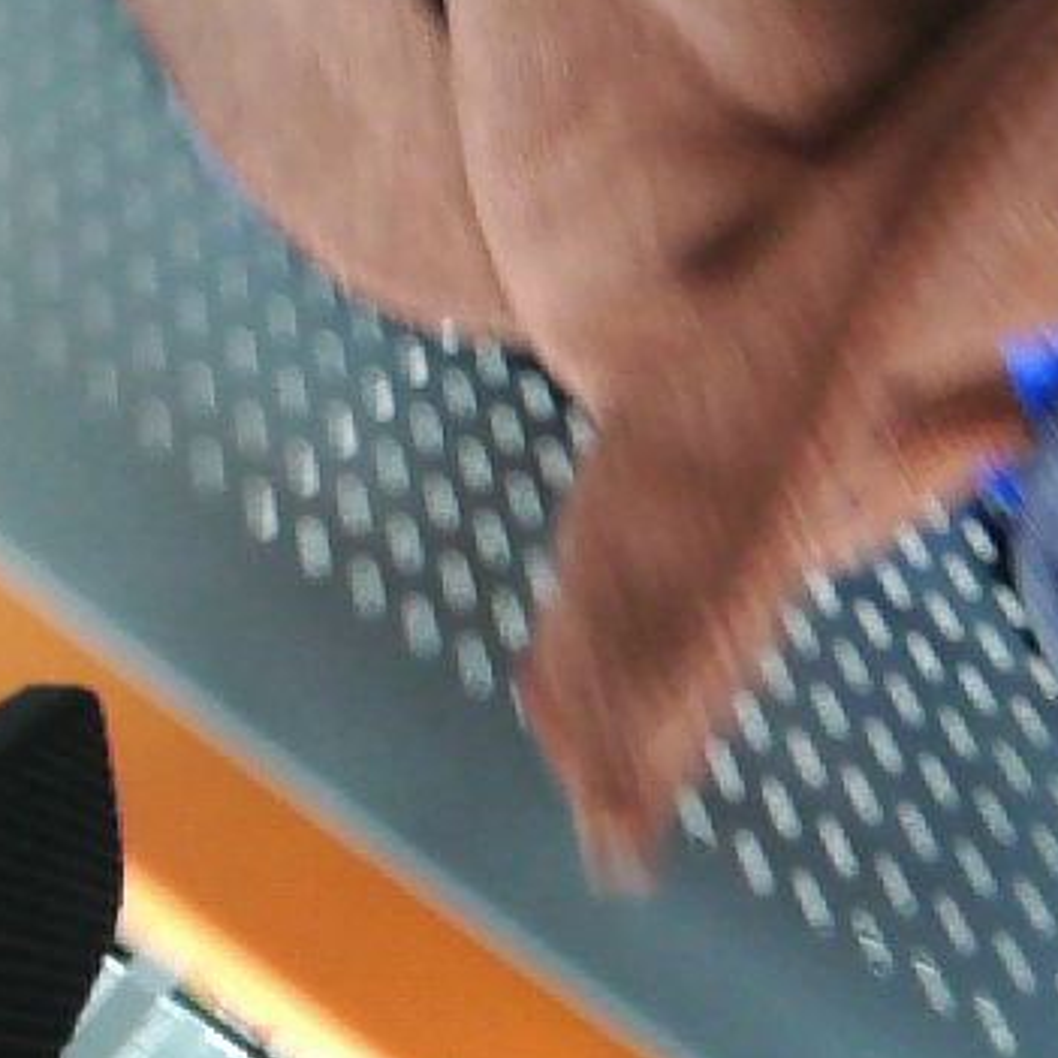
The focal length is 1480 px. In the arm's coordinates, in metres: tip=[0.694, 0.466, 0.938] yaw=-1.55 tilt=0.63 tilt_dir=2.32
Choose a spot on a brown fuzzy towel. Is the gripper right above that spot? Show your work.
Brown fuzzy towel: at (887, 79)
Spot straight below the gripper: (1029, 258)
Gap right in the image ≈ -0.021 m
Gap up in the image ≈ 0.016 m
Image right, in the arm's axes = (cos(yaw), sin(yaw)) = (cos(-1.55), sin(-1.55)) = (0.021, -1.000)
Image up, in the arm's axes = (-sin(yaw), cos(yaw)) = (1.000, 0.021)
Move = gap right * image right + gap up * image up = -0.021 * (0.021, -1.000) + 0.016 * (1.000, 0.021) = (0.016, 0.021) m
Target = tip + move = (0.694, 0.466) + (0.016, 0.021) = (0.710, 0.487) m
Distance to move = sqrt(0.016^2 + 0.021^2) = 0.026 m
Lined up (within 0.02 m)? 0.026 >= 0.02, so no
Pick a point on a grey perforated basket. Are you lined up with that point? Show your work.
Grey perforated basket: at (197, 348)
Spot straight below the gripper: (1029, 258)
Gap right in the image ≈ -0.130 m
Gap up in the image ≈ -0.062 m
Image right, in the arm's axes = (cos(yaw), sin(yaw)) = (cos(-1.55), sin(-1.55)) = (0.021, -1.000)
Image up, in the arm's axes = (-sin(yaw), cos(yaw)) = (1.000, 0.021)
Move = gap right * image right + gap up * image up = -0.130 * (0.021, -1.000) + (-0.062) * (1.000, 0.021) = (-0.065, 0.129) m
Target = tip + move = (0.694, 0.466) + (-0.065, 0.129) = (0.629, 0.595) m
Distance to move = sqrt((-0.065)^2 + 0.129^2) = 0.144 m
Lined up (within 0.02 m)? 0.144 >= 0.02, so no
